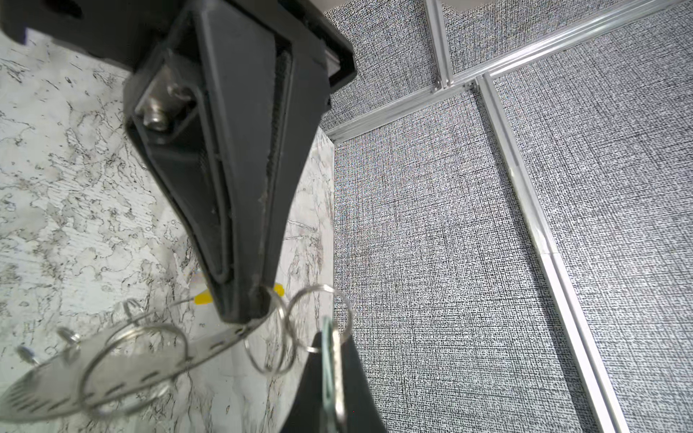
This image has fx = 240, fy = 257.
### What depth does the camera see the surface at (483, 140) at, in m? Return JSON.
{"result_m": 0.633}

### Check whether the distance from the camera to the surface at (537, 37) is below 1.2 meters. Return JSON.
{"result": true}

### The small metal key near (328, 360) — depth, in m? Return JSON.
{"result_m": 0.075}

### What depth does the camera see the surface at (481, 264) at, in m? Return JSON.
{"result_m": 0.536}

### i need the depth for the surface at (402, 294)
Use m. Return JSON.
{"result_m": 0.597}

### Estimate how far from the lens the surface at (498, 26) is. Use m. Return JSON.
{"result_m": 0.607}

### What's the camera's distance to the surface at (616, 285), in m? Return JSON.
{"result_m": 0.418}

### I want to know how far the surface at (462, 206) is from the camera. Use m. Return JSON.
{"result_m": 0.601}

